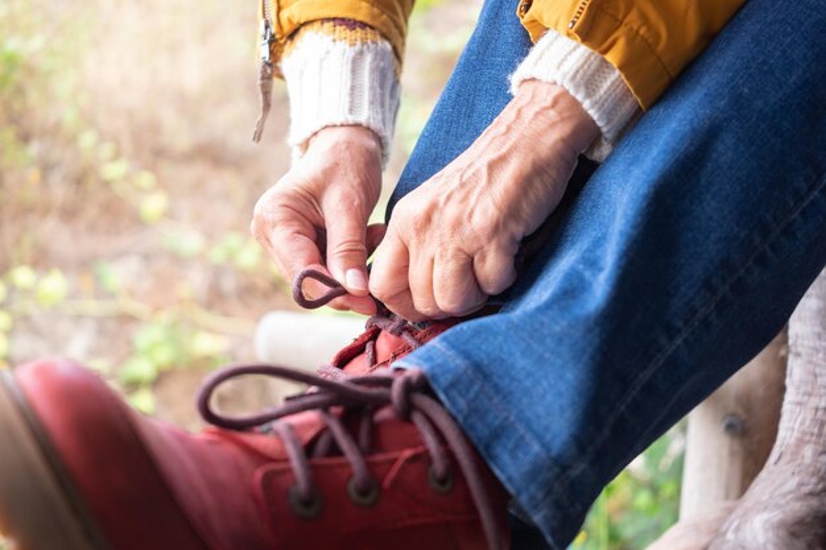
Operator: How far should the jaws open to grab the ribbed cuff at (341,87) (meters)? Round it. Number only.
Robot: 0.07
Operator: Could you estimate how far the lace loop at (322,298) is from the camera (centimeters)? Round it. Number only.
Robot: 82
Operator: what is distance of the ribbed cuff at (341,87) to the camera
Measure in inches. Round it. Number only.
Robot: 35
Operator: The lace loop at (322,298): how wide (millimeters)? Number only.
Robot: 21
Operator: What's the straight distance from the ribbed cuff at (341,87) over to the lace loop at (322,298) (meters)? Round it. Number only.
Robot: 0.14
